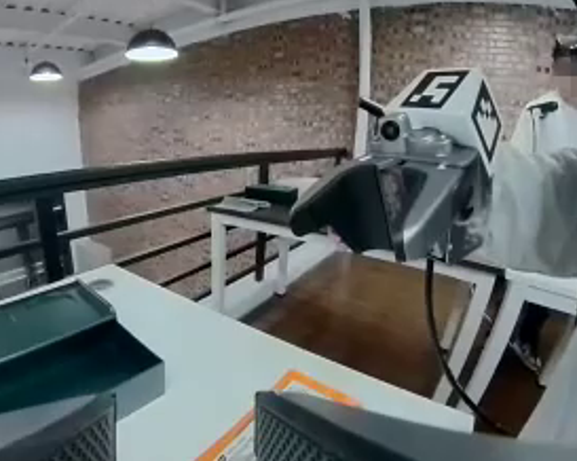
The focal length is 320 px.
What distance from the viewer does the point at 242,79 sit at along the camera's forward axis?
10.808 ft

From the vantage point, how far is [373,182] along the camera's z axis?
291mm

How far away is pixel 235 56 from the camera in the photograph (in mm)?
3268

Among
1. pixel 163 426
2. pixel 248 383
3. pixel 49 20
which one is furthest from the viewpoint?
pixel 49 20

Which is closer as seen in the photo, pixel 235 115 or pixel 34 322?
pixel 34 322

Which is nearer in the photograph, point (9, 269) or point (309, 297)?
point (309, 297)

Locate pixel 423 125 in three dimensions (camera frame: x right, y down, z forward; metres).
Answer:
(0.117, -0.087, 0.276)

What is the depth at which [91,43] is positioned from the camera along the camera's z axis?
4023 millimetres

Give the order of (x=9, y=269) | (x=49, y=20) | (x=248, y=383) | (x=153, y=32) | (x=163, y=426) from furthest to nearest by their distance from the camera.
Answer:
(x=9, y=269)
(x=49, y=20)
(x=153, y=32)
(x=248, y=383)
(x=163, y=426)

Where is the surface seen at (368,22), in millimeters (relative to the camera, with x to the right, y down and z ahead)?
(770, -1724, 2581)

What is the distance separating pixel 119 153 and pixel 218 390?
4814 mm

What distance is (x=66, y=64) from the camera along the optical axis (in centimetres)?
404.2

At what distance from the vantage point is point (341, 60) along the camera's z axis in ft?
9.376

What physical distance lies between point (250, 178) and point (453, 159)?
10.821ft

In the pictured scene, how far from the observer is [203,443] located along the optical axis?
0.307 meters

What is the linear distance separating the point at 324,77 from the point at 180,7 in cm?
212.5

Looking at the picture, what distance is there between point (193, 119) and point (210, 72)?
58.5 cm

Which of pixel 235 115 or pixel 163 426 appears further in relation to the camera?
pixel 235 115

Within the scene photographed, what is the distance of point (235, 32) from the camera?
3217 millimetres

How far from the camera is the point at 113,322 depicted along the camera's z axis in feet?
1.313

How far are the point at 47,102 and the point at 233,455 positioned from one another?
18.507 ft

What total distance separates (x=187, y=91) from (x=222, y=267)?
2.893 m

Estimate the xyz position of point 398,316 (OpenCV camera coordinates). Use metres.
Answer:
(0.841, 0.621, 2.451)
